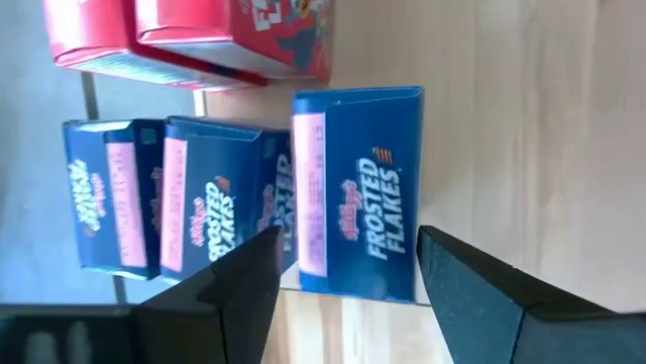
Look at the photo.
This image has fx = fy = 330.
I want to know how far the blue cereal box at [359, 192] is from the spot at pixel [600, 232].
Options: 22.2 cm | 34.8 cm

22.2 cm

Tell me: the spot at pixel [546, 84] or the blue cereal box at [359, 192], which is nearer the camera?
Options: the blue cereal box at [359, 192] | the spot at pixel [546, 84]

the blue cereal box at [359, 192]

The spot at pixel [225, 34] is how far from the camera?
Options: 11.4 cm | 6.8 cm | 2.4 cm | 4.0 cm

11.4 cm

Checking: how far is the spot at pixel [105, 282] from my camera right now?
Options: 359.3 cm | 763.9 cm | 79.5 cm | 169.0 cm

169.0 cm

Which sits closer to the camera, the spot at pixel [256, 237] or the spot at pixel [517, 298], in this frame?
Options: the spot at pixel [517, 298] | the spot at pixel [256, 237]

the spot at pixel [517, 298]

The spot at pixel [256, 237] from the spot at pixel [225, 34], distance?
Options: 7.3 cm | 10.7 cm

7.3 cm

